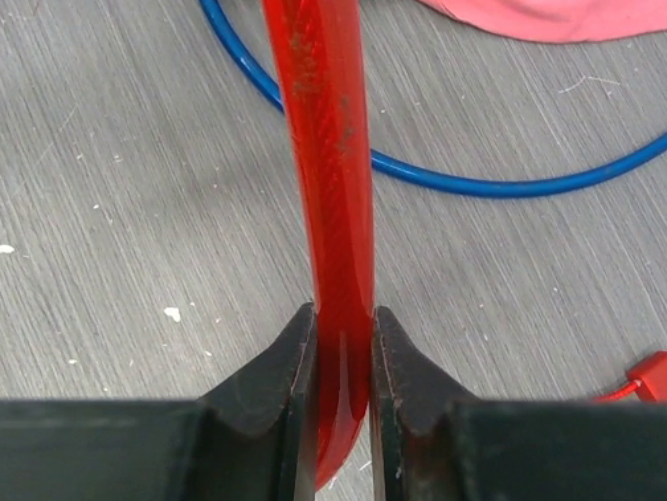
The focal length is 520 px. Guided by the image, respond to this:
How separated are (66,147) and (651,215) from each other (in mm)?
416

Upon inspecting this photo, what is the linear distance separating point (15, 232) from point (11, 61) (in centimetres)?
11.3

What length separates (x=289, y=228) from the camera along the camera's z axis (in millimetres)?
344

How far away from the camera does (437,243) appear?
35.6cm

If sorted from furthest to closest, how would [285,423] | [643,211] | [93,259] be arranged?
[643,211] > [93,259] > [285,423]

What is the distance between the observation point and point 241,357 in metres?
0.33

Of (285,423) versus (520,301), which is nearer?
(285,423)

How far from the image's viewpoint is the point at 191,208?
338 mm

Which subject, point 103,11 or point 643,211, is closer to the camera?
point 103,11

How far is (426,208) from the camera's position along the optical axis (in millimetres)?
360

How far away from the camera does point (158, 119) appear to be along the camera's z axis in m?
0.35

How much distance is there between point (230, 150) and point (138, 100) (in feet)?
0.23

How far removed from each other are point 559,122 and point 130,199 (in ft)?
1.02

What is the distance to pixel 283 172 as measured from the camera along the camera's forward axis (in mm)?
351

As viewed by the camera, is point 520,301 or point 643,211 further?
point 643,211

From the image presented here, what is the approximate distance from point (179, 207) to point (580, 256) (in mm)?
282

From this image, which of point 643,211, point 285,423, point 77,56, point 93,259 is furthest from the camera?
point 643,211

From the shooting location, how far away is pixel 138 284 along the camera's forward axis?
32.4 centimetres

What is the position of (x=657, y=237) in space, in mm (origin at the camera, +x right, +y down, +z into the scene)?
(245, -10, 382)

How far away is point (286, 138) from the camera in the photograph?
1.166ft

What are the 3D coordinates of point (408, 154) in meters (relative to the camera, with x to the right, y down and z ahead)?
(0.053, -0.068, 0.366)

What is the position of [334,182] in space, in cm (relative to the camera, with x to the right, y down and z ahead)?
(0.0, -1.2, 8.9)

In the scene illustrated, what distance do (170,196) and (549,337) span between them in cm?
27.3
